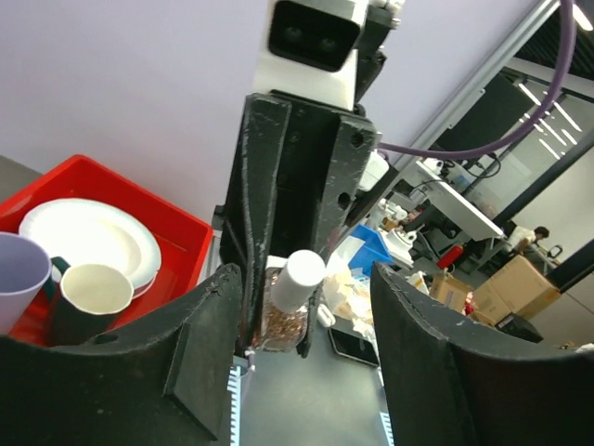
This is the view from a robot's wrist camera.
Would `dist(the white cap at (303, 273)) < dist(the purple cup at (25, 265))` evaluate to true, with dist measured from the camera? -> yes
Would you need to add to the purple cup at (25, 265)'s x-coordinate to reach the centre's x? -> yes
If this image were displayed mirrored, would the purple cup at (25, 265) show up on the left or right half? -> right
